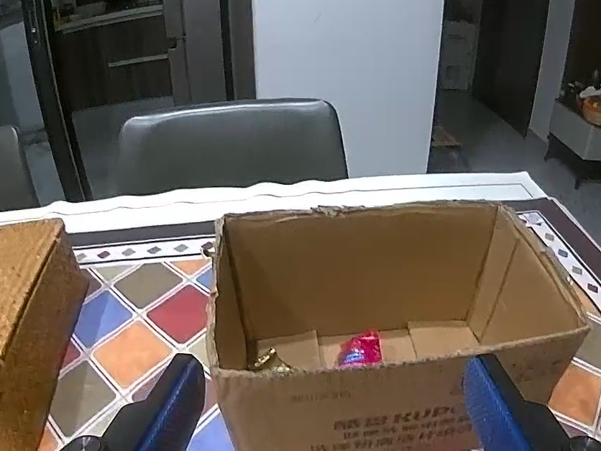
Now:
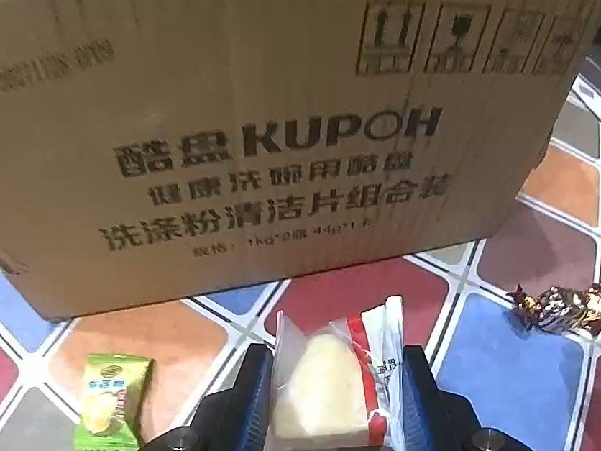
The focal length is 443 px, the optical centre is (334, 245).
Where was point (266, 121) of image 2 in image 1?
[406, 412]
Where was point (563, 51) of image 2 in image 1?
[556, 366]
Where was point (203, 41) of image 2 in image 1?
[388, 390]
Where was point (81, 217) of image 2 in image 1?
[304, 441]
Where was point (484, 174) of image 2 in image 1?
hidden
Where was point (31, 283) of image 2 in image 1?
out of view
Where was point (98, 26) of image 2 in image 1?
[345, 386]
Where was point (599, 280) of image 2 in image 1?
out of view
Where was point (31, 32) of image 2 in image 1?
[314, 386]
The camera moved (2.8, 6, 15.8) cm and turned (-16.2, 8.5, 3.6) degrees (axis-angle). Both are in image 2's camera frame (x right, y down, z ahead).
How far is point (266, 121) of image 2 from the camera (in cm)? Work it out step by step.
Same point in image 1: (406, 412)
Lens distortion: too large to triangulate
Depth by eye ≈ 12.1 cm
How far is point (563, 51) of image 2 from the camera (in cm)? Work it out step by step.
Same point in image 1: (556, 366)
Lens distortion: too large to triangulate
Depth by eye ≈ 12.5 cm
